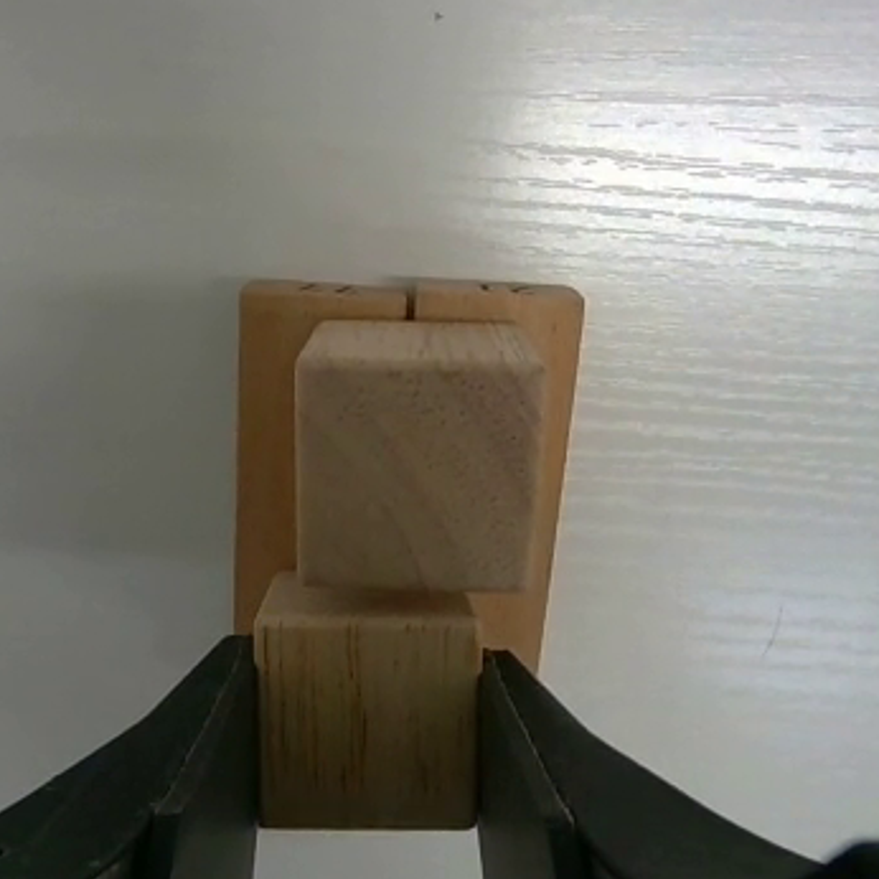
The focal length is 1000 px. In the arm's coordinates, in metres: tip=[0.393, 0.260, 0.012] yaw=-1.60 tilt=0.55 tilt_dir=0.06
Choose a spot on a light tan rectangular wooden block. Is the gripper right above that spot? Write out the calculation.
Light tan rectangular wooden block: at (367, 671)
Where the gripper would land: (363, 670)
Offset right in the image ~ 0.002 m
Offset up in the image ~ 0.009 m
Image right, in the arm's axes = (cos(yaw), sin(yaw)) = (cos(-1.60), sin(-1.60)) = (-0.029, -1.000)
Image up, in the arm's axes = (-sin(yaw), cos(yaw)) = (1.000, -0.029)
Move = offset right * image right + offset up * image up = 0.002 * (-0.029, -1.000) + 0.009 * (1.000, -0.029) = (0.009, -0.002) m
New position = tip + move = (0.393, 0.260) + (0.009, -0.002) = (0.402, 0.258) m
Distance to move = sqrt(0.009**2 + (-0.002)**2) = 0.009 m
Lined up (within 0.02 m)? 0.009 < 0.02, so yes
